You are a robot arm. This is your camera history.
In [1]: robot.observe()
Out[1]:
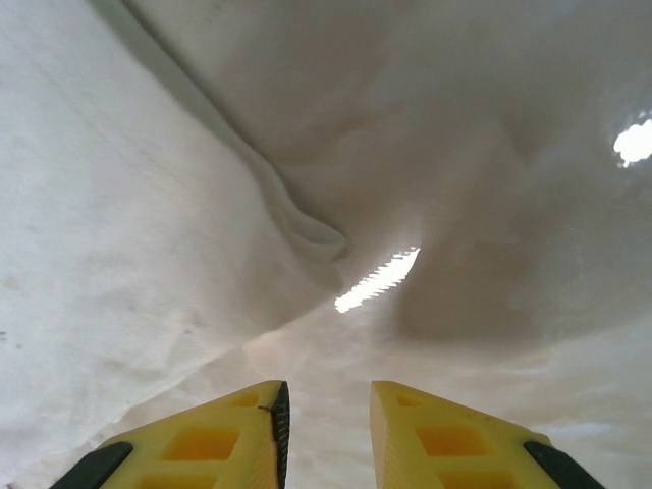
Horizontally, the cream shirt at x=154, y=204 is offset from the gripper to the left.
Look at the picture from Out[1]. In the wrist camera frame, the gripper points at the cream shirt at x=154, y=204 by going up.
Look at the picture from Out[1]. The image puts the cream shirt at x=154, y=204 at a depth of 0.097 meters.
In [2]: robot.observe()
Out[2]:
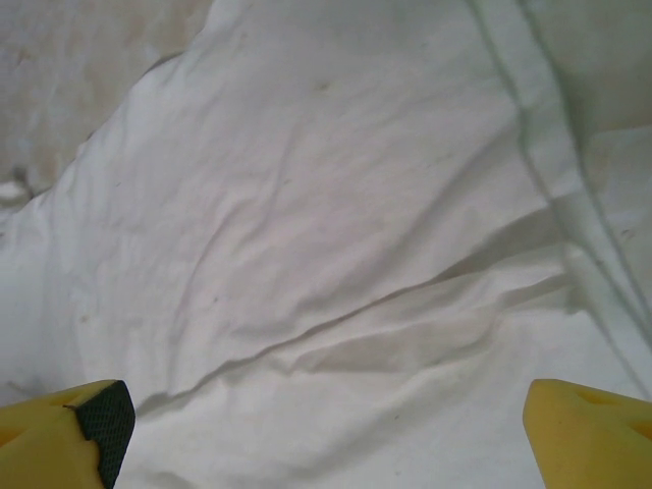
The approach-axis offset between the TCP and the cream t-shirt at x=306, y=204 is 0.135 meters.
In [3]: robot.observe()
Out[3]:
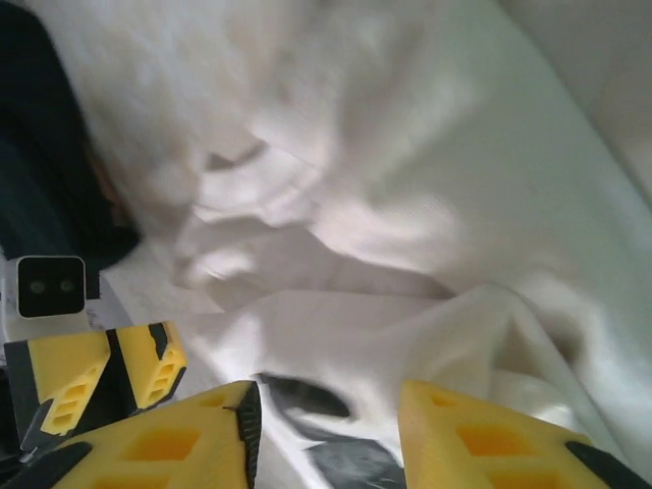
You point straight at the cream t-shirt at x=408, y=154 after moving 0.028 meters right and 0.042 meters up.
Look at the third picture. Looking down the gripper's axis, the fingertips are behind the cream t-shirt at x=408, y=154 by 0.069 meters.
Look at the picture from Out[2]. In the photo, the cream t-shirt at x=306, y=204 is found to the left of the gripper.
